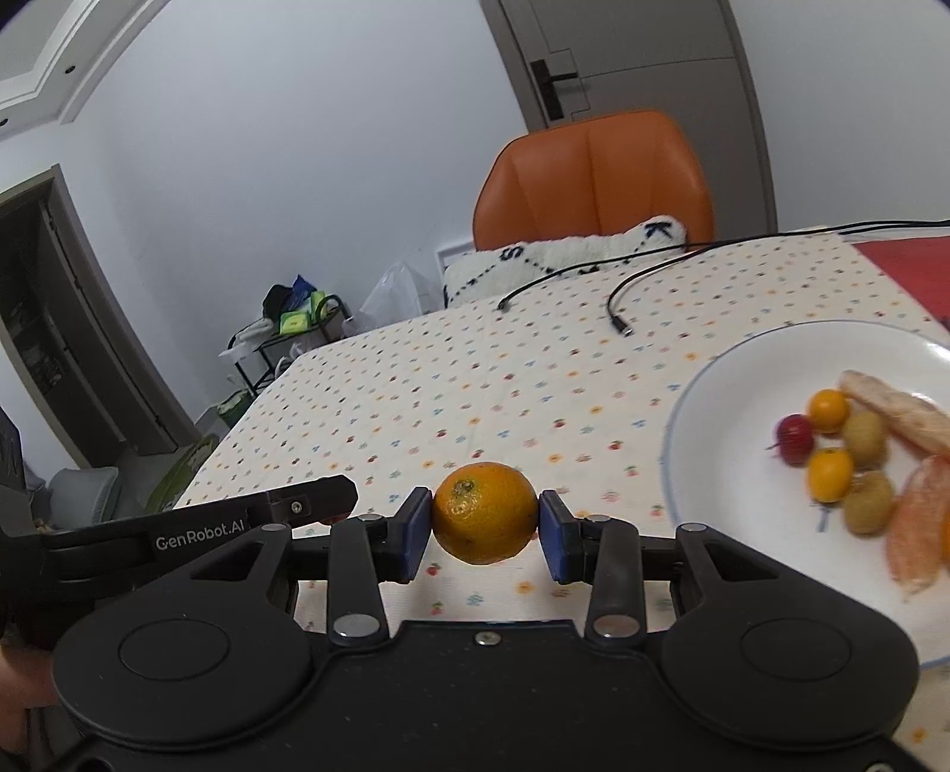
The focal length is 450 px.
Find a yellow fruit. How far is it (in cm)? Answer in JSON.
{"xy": [486, 505], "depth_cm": 12.4}
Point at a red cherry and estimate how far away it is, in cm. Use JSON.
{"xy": [793, 432], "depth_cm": 17.6}
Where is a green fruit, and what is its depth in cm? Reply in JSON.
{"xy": [865, 432], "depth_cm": 15.3}
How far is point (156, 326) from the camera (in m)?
2.145
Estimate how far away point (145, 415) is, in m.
2.245
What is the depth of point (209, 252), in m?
1.844
